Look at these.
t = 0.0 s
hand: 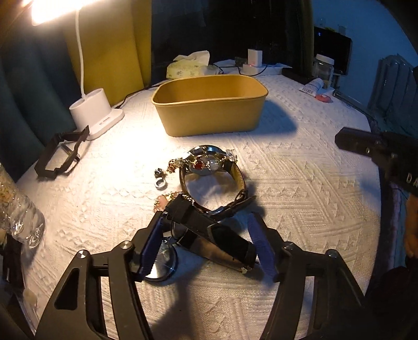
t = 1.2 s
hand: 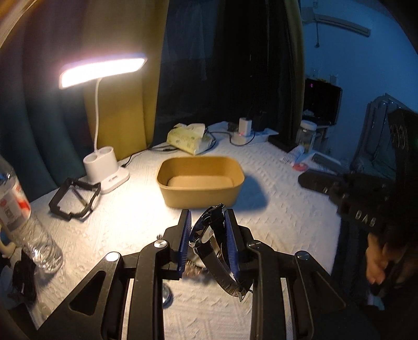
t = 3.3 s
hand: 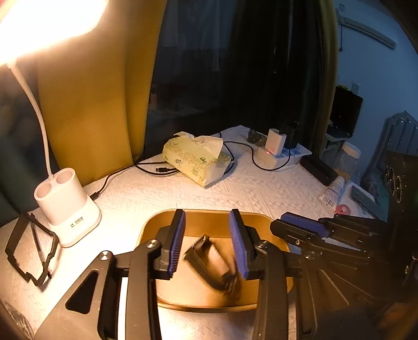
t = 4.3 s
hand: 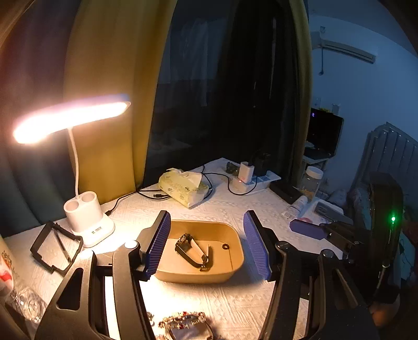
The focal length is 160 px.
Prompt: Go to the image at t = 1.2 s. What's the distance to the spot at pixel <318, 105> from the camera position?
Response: Looking through the camera, the spot at pixel <318, 105> is about 1331 millimetres away.

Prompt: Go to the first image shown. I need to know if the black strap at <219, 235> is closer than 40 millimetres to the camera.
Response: no

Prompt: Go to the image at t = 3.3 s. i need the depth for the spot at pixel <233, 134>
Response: The estimated depth of the spot at pixel <233, 134> from the camera is 532 millimetres.

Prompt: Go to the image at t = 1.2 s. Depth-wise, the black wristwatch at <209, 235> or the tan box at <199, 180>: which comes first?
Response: Comparing the black wristwatch at <209, 235> and the tan box at <199, 180>, the smaller distance from the camera belongs to the black wristwatch.

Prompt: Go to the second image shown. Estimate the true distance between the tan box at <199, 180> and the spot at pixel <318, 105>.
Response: In the real scene, the tan box at <199, 180> and the spot at pixel <318, 105> are separated by 1713 millimetres, point to point.

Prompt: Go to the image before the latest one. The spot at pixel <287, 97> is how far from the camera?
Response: Measured from the camera, the spot at pixel <287, 97> is 785 millimetres away.

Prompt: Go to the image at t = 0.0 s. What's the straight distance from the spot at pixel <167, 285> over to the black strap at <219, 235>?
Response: The actual distance between the spot at pixel <167, 285> and the black strap at <219, 235> is close to 63 millimetres.

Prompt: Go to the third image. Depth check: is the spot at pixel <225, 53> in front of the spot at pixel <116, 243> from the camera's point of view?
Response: no

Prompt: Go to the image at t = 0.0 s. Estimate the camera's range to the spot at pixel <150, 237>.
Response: The image puts the spot at pixel <150, 237> at a depth of 81 millimetres.

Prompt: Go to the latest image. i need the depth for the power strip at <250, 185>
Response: The depth of the power strip at <250, 185> is 506 millimetres.

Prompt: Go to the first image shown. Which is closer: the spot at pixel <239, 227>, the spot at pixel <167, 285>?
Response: Comparing the spot at pixel <239, 227> and the spot at pixel <167, 285>, the smaller distance from the camera belongs to the spot at pixel <167, 285>.

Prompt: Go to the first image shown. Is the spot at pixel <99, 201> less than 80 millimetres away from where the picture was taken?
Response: no

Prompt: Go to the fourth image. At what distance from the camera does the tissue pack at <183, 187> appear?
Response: The tissue pack at <183, 187> appears at a camera distance of 406 millimetres.

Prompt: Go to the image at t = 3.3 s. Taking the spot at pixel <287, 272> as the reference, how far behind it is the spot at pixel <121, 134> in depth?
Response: The depth gap between the spot at pixel <287, 272> and the farther spot at pixel <121, 134> is 214 millimetres.

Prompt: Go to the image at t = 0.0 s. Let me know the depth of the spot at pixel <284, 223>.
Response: The spot at pixel <284, 223> sits 129 millimetres from the camera.

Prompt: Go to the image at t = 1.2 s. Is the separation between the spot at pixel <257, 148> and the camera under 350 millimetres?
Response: no

